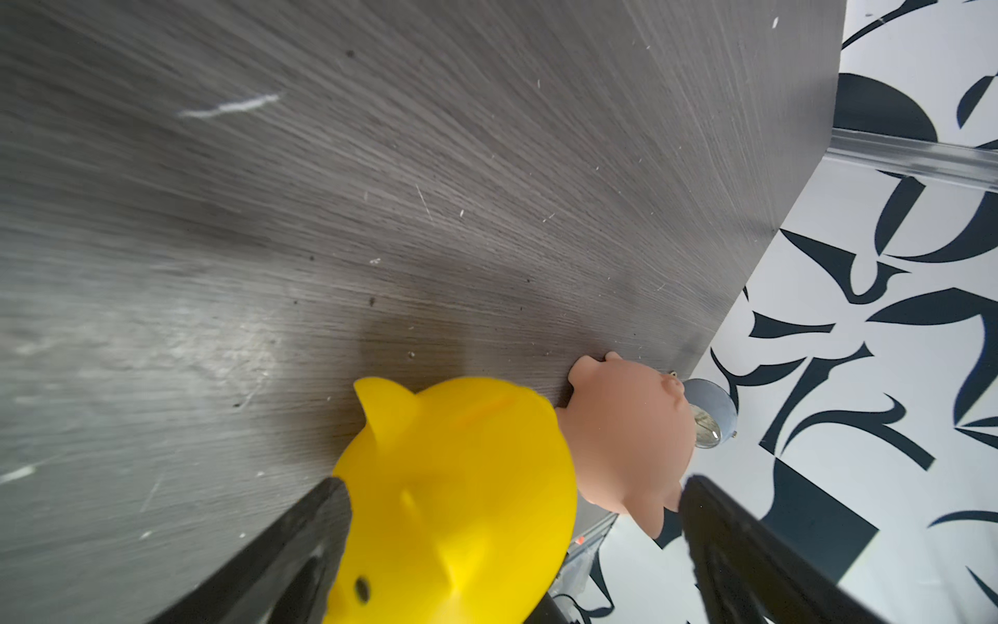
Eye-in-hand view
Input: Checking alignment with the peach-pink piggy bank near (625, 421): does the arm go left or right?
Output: The peach-pink piggy bank near (625, 421) lies to the gripper's right.
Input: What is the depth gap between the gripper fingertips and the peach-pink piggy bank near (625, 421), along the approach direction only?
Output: The gripper's remaining advance to be level with the peach-pink piggy bank near (625, 421) is 128 mm.
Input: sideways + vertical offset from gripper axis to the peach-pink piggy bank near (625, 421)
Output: Aligning the claw with the peach-pink piggy bank near (625, 421) in the tool frame takes 85 mm right and 101 mm down.
